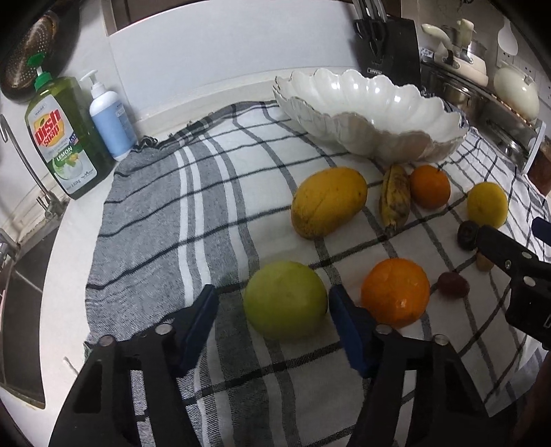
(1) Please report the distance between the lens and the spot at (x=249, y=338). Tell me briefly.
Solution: The depth of the spot at (x=249, y=338) is 4.9 in.
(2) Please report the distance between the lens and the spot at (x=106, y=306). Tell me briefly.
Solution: The depth of the spot at (x=106, y=306) is 5.4 in.
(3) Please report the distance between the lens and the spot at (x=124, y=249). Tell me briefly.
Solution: The depth of the spot at (x=124, y=249) is 6.8 in.
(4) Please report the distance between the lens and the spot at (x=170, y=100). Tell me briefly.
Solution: The depth of the spot at (x=170, y=100) is 12.4 in.
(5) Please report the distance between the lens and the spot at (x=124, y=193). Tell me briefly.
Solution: The depth of the spot at (x=124, y=193) is 9.0 in.
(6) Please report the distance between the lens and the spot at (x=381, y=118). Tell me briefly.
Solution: The depth of the spot at (x=381, y=118) is 11.3 in.
